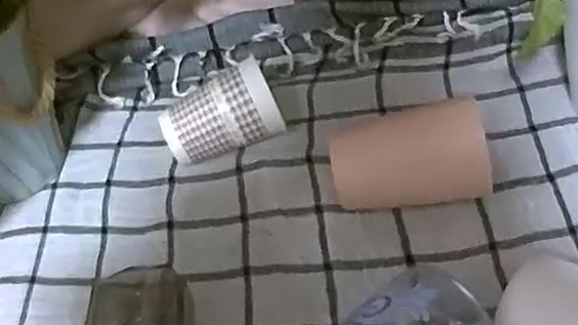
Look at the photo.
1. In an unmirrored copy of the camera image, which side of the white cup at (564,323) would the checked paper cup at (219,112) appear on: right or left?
Left.
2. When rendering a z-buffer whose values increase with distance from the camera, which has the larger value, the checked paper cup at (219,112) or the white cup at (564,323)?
The checked paper cup.
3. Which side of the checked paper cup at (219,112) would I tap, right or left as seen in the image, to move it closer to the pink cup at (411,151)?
Left.
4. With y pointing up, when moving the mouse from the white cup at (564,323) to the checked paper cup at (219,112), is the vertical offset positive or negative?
Positive.
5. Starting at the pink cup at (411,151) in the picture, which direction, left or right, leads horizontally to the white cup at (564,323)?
Right.
